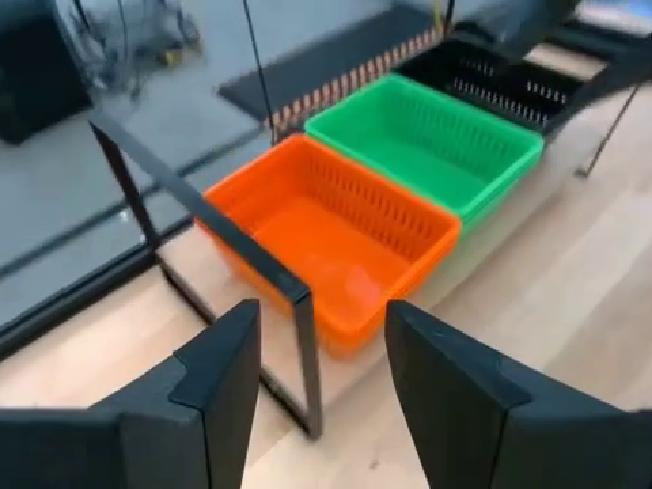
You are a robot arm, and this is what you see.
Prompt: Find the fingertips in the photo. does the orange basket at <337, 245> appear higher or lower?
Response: higher

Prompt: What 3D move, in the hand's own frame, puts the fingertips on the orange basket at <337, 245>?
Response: right by 0.032m / down by 0.066m / forward by 0.246m

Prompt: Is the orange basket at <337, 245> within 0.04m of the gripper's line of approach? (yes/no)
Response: no

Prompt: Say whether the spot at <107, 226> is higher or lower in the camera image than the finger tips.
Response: higher

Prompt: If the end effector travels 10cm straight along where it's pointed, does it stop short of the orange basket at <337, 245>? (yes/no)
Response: yes

